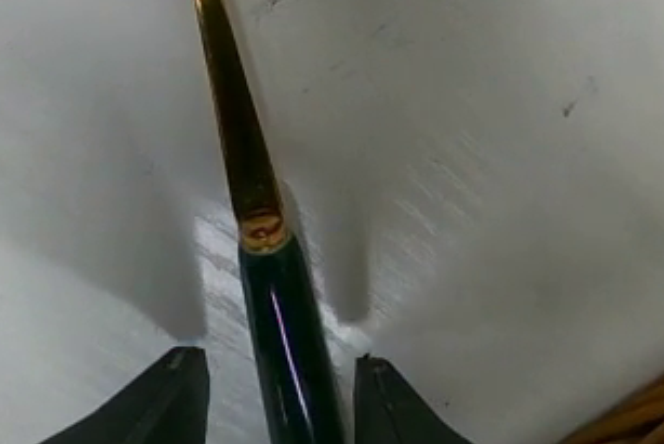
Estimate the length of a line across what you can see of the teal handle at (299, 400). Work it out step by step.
Actual span ≈ 1.3 cm
Edge pixels: (264, 408), (336, 393)
Apparent span = sqrt((336 - 264)^2 + (408 - 393)^2) = 74 px
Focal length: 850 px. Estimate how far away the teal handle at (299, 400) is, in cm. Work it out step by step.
Depth = focal length * actual span / apparent span = 850 * 1.3 / 74 = 14.9 cm
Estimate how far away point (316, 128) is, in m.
0.132
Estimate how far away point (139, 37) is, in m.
0.122
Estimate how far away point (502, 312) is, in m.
0.158
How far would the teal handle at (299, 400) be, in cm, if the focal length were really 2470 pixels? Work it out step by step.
Depth = focal length * actual span / apparent span = 2470 * 1.3 / 74 = 43.4 cm
